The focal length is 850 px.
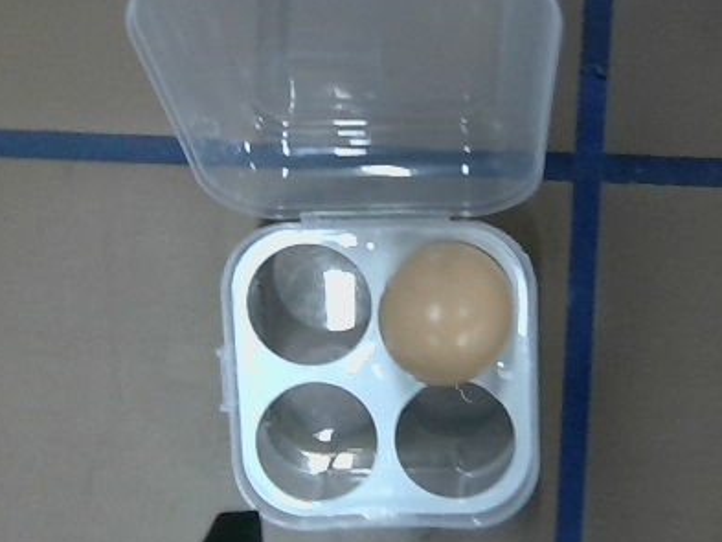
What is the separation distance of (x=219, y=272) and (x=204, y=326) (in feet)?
0.068

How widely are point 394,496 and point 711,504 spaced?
0.122m

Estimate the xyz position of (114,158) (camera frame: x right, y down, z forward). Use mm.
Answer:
(-87, -40, 311)

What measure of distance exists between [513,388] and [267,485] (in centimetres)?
8.8

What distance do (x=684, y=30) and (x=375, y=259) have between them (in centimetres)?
13.4

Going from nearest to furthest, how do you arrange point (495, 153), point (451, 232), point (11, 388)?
point (451, 232), point (495, 153), point (11, 388)

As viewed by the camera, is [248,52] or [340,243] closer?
[340,243]

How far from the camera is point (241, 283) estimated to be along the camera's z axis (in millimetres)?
278

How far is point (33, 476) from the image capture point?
332mm

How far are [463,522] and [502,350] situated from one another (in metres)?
0.063

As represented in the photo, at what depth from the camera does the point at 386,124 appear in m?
0.297

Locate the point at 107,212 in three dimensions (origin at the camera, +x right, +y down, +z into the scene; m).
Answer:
(-0.090, -0.021, 0.314)

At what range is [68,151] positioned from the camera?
1.023ft

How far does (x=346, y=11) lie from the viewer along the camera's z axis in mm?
290

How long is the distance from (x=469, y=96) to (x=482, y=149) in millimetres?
19

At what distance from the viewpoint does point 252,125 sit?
11.88 inches

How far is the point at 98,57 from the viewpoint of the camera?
30.6 centimetres

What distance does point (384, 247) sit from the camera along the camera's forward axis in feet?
0.887

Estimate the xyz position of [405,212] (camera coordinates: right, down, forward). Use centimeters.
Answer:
(1.4, -1.9, 27.7)

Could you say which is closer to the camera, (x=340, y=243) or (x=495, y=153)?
(x=340, y=243)

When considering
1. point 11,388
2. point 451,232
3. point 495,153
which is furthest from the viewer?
point 11,388

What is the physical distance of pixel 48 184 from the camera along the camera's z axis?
31.5 cm

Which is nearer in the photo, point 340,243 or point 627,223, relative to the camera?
point 340,243
